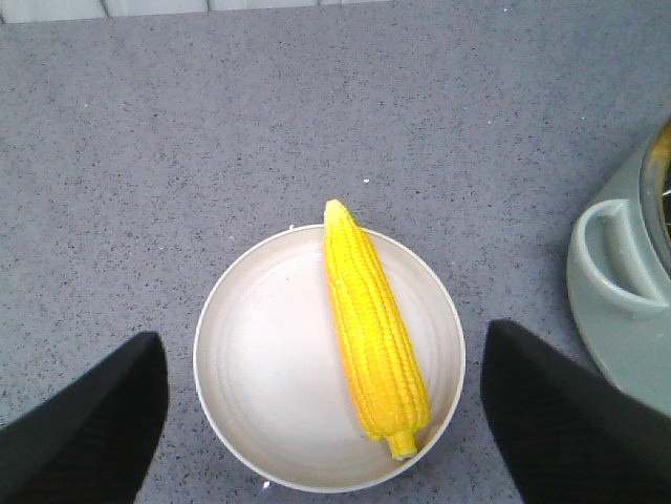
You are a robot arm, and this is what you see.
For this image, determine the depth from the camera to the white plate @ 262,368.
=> 0.389 m.
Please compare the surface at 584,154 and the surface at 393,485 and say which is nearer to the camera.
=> The surface at 393,485.
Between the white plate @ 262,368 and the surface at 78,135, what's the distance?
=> 0.313 m.
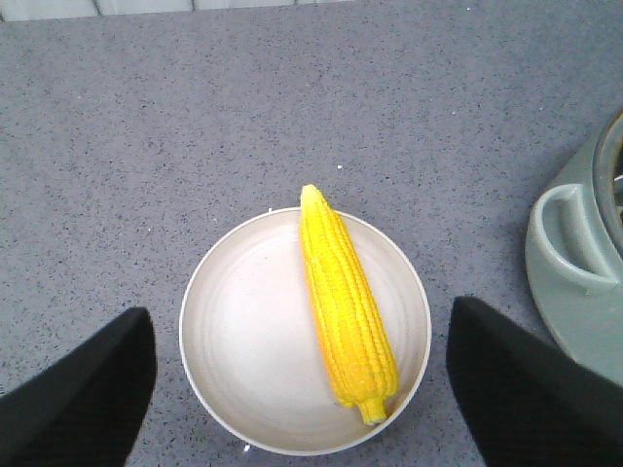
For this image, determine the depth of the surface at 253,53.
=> 0.577 m.
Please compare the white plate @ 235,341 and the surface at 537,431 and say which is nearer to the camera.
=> The surface at 537,431.
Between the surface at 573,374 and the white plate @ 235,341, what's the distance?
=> 0.330 m.
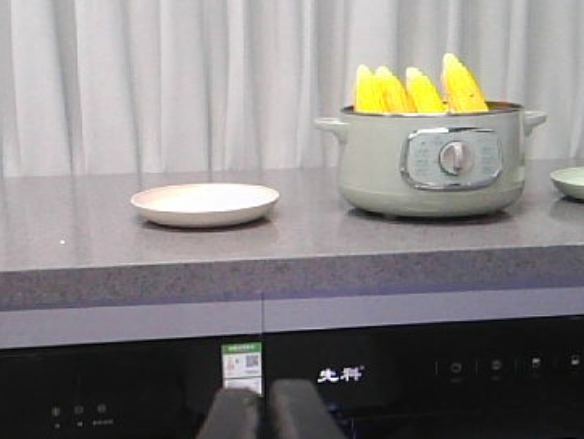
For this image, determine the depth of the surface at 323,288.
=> 0.872 m.
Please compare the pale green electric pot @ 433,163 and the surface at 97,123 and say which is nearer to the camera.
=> The pale green electric pot @ 433,163.
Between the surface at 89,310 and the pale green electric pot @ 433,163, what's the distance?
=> 0.431 m.
